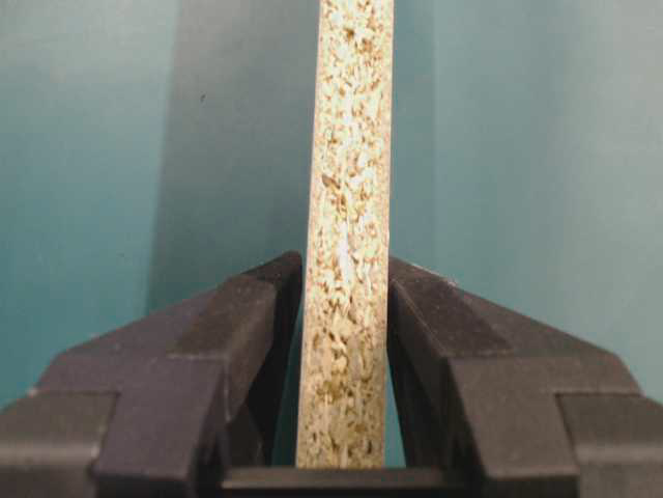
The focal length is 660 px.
Operator: What's the range from the camera to point (546,110)? Answer in centimetres.
Robot: 19
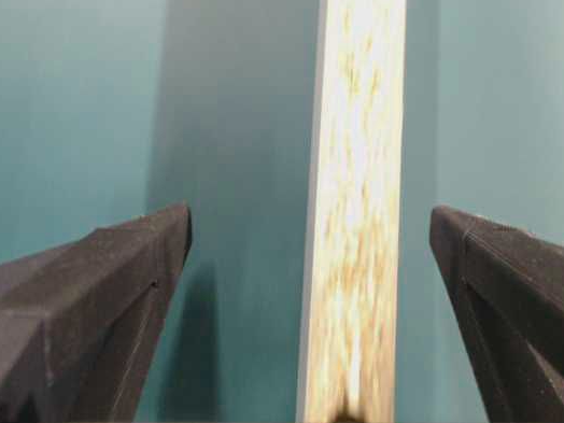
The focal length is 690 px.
Operator: What's the range from the camera to the wooden board located at (354,188)? Answer in centimetres.
Robot: 14
